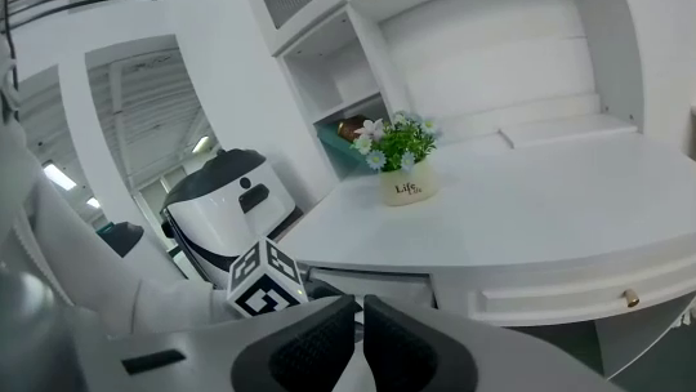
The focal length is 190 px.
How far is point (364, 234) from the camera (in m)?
0.368
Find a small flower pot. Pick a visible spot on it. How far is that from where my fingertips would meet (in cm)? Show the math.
Where the fingertips would meet: at (351, 297), depth ~ 10.7 cm
Small flower pot: at (402, 187), depth ~ 38.4 cm
Forward = object depth - fingertip depth = 38.4 - 10.7 = 27.7 cm
Right of the fingertips ~ 8.5 cm
Down from the fingertips ~ -8.9 cm
Straight-line distance = sqrt(forward**2 + right**2 + down**2) = sqrt(27.7**2 + 8.5**2 + (-8.9)**2) = 30.3 cm
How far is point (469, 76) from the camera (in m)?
0.531
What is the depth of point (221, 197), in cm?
68.1
